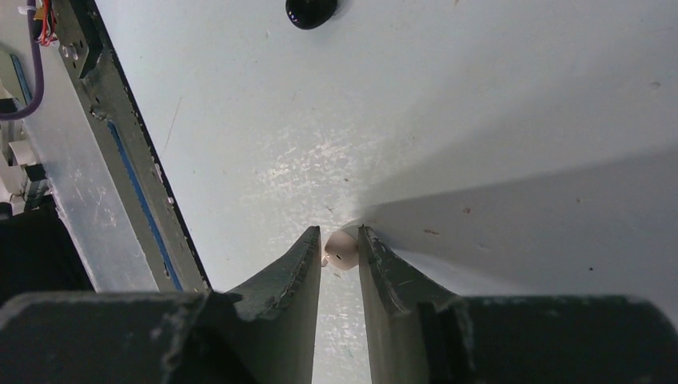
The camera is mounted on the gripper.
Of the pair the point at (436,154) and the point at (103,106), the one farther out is the point at (103,106).
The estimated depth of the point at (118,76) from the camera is twenty-seven centimetres.
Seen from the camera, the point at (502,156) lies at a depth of ten centimetres.
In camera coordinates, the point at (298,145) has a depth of sixteen centimetres.
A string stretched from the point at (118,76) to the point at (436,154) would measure twenty-seven centimetres.
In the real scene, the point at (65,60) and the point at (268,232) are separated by thirty-one centimetres, point to point.
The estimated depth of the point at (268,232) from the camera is twenty centimetres.
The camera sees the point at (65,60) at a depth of thirty-four centimetres.
